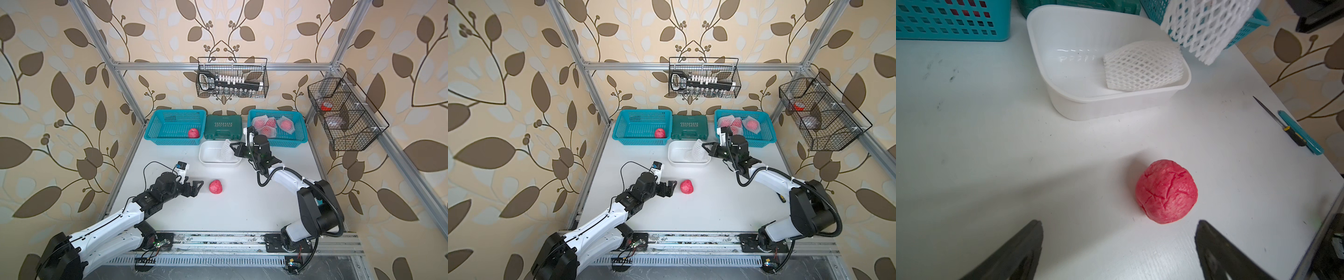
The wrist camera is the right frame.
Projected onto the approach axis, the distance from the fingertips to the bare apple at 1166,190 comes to 2.7 inches.
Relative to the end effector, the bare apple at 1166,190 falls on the right.
